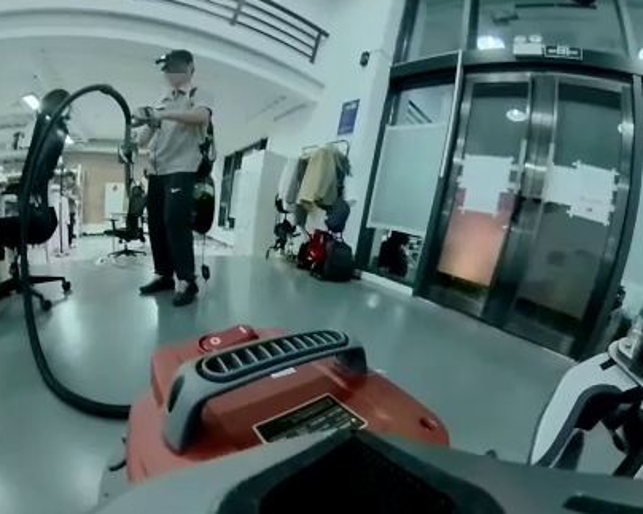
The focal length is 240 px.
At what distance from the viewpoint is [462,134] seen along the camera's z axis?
2.187m

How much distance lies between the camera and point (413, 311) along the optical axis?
1962 millimetres

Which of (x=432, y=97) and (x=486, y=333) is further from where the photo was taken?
(x=432, y=97)

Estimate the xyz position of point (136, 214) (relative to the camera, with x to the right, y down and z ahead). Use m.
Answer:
(-2.853, -0.779, 3.368)

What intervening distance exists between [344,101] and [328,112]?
1.025 ft

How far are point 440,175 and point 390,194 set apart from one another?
706mm

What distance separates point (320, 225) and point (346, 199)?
697 millimetres

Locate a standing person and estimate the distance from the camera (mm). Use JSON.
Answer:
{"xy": [175, 164], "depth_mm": 1469}

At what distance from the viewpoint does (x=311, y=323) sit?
137.9 centimetres

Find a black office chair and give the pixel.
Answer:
(37,225)

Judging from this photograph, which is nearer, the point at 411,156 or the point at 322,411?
the point at 322,411

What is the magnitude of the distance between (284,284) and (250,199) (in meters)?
2.315

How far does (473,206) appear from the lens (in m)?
2.087

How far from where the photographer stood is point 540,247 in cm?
159.8

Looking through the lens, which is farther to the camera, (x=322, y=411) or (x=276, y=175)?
(x=276, y=175)

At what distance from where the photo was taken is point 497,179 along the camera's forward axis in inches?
75.43

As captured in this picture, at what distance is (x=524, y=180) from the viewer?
5.650ft

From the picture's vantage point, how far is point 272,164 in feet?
12.584

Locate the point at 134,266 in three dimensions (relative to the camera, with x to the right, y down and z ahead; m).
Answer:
(-1.835, 0.012, 2.107)
